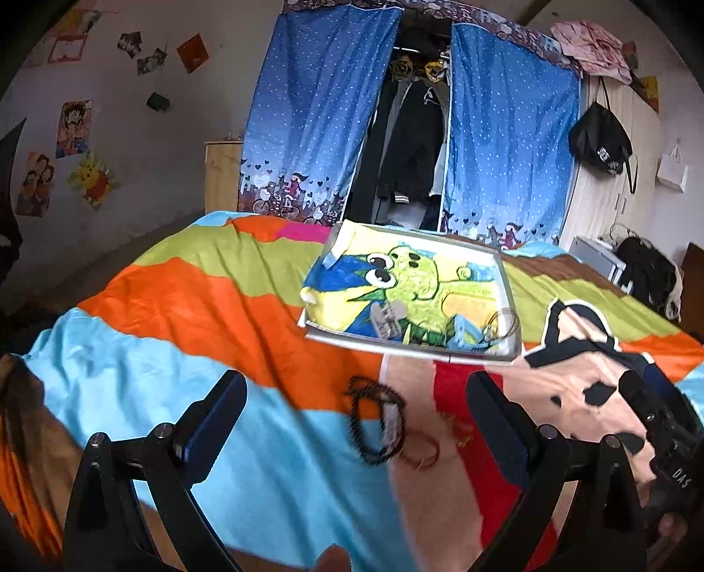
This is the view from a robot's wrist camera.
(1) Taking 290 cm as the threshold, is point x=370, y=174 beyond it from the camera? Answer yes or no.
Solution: No
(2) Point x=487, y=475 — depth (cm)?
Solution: 21.6 cm
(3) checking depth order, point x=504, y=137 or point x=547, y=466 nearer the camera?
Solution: Point x=547, y=466
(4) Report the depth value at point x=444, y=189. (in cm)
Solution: 112.2 cm
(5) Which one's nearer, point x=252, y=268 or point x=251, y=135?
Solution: Point x=252, y=268
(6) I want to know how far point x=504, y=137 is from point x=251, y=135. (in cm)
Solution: 120.0 cm
